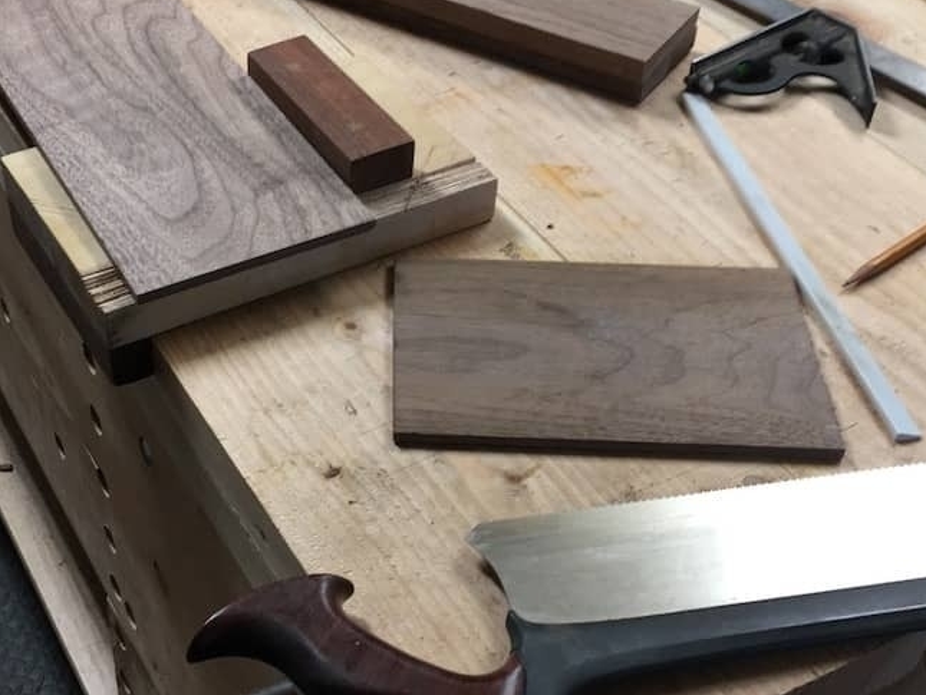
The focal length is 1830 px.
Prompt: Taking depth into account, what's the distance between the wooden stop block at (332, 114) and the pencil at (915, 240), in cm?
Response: roughly 28 cm

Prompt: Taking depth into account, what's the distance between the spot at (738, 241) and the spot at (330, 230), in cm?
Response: roughly 20 cm

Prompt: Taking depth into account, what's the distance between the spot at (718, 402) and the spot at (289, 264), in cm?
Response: roughly 20 cm

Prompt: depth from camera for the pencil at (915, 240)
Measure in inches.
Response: It's roughly 34 in from the lens.

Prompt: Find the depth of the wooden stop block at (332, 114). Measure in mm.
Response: Roughly 869 mm.

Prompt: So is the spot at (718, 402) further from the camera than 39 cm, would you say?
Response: Yes.

